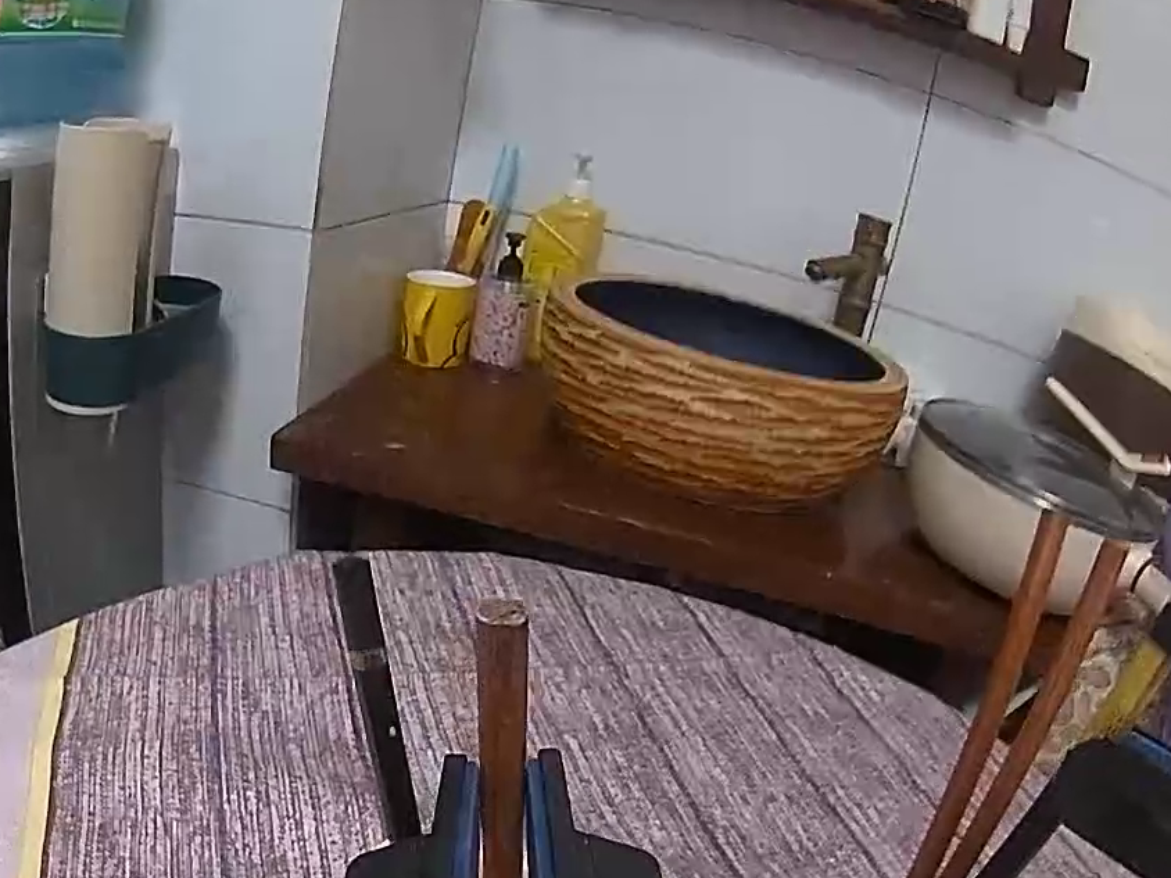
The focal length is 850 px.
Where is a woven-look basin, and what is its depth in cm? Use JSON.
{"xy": [736, 402], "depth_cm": 68.2}
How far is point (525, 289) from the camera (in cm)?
96.3
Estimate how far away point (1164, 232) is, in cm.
83.1
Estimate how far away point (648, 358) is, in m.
0.696
